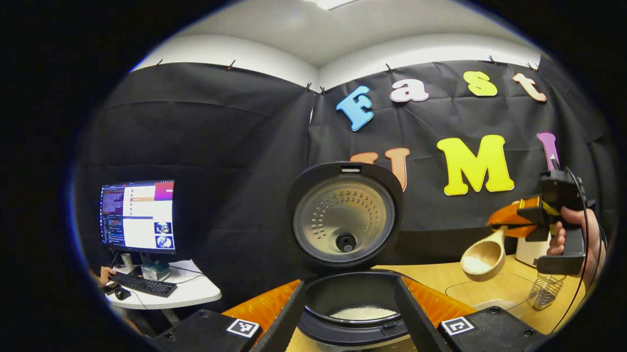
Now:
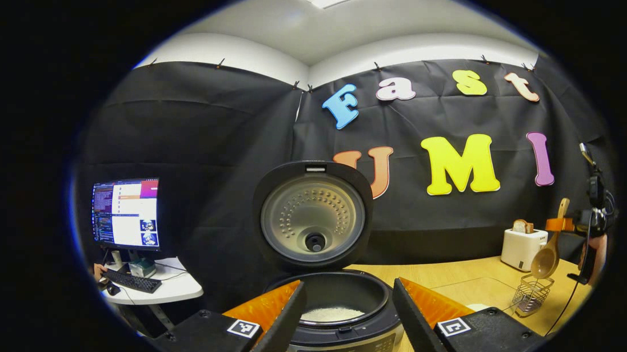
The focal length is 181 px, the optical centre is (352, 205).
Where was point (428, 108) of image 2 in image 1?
[442, 109]
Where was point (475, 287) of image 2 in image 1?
[492, 284]
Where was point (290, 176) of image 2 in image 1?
[324, 177]
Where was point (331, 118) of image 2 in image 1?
[346, 120]
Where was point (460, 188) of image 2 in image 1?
[476, 188]
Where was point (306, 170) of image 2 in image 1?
[341, 171]
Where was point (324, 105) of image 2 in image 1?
[338, 107]
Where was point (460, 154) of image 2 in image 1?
[475, 154]
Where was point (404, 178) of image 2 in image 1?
[422, 178]
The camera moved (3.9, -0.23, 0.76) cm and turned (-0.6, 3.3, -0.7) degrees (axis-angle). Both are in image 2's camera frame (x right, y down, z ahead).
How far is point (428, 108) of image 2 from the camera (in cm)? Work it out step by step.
In image 1: (442, 109)
Lens distortion: too large to triangulate
Estimated depth ≈ 69.8 cm
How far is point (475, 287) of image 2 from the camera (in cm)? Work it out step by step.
In image 1: (492, 284)
Lens distortion: too large to triangulate
Estimated depth ≈ 42.6 cm
